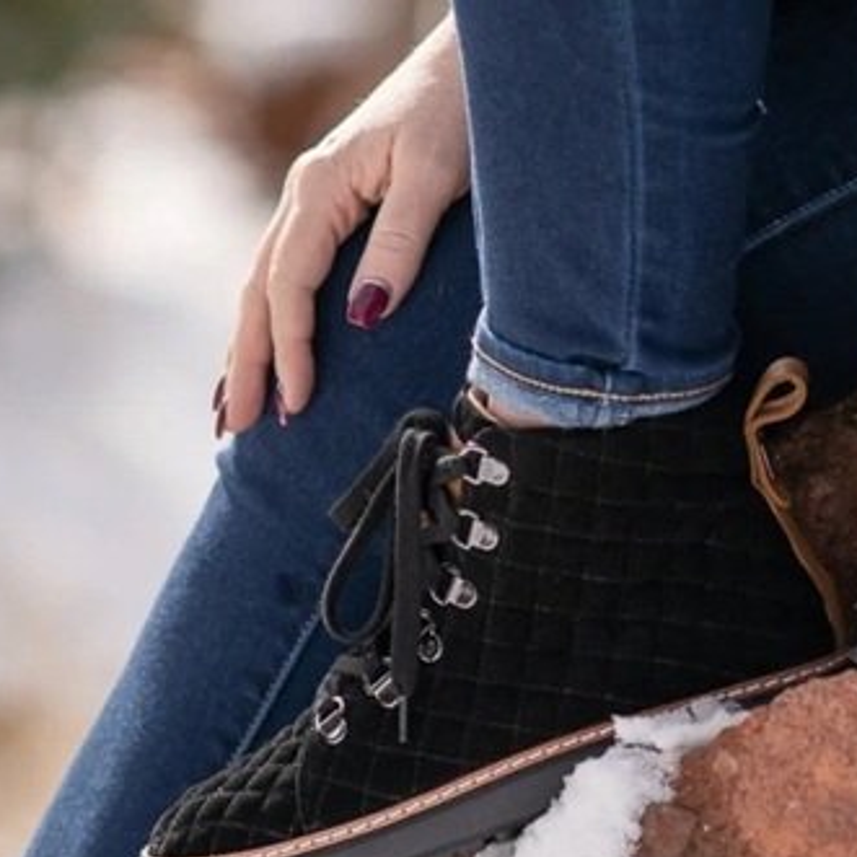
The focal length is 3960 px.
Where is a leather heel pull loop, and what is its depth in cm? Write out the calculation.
Pixel: (770, 485)
Edge pixels: (765, 371), (837, 645)
Apparent span = sqrt((837 - 765)**2 + (645 - 371)**2) = 283 px
Real span ~ 9.5 cm
Depth = focal length * real span / apparent span = 3960 * 9.5 / 283 = 132.9 cm
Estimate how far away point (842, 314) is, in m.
1.381
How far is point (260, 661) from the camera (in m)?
1.426
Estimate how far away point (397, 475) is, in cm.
134.1
